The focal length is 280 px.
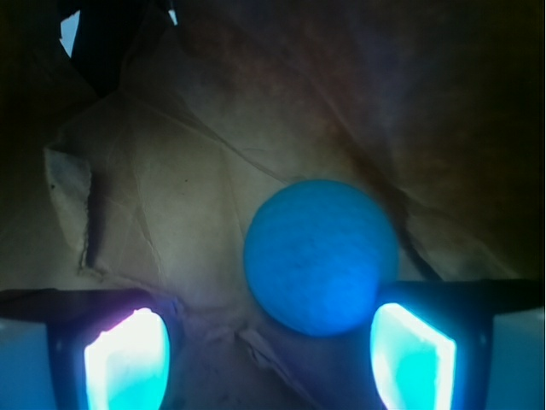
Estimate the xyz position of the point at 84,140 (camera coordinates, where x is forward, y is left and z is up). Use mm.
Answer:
(86, 55, 21)

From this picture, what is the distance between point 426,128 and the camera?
0.222ft

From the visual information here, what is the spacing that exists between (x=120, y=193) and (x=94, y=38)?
0.170ft

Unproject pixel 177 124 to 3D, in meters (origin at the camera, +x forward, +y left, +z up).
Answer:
(0.099, 0.029, 0.030)

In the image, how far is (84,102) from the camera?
0.09 meters

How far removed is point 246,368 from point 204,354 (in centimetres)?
1.3

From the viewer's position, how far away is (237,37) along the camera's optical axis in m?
0.08

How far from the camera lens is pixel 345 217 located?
76 millimetres

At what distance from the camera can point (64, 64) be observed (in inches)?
3.45

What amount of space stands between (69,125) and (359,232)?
3.80 inches

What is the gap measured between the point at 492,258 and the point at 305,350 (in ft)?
0.22

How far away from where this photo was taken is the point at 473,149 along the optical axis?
66mm

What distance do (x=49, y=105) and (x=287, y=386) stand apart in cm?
11.8

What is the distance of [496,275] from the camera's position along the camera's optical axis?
0.289 feet

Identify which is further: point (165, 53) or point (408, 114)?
point (165, 53)

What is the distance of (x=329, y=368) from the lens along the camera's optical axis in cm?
8.4

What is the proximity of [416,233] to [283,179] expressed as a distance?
0.166 feet

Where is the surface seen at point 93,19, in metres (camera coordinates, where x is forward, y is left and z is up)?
(0.083, 0.053, 0.060)

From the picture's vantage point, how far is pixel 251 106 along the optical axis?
98mm

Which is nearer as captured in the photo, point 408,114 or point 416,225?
point 408,114

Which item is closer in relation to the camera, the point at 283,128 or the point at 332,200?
the point at 332,200
